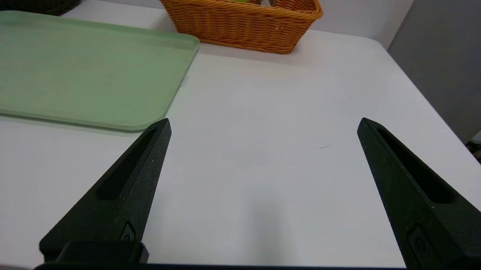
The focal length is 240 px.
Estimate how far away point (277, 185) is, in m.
0.250
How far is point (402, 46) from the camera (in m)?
0.619
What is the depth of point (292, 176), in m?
0.261
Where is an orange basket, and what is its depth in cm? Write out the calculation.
Position in the image: (244, 24)
Edges: (175, 27), (309, 27)
Size in the image = 309 - 175 = 134 px
Real size: about 24.4 cm
Distance = focal length * real size / size in the image = 240 * 24.4 / 134 = 43.7 cm
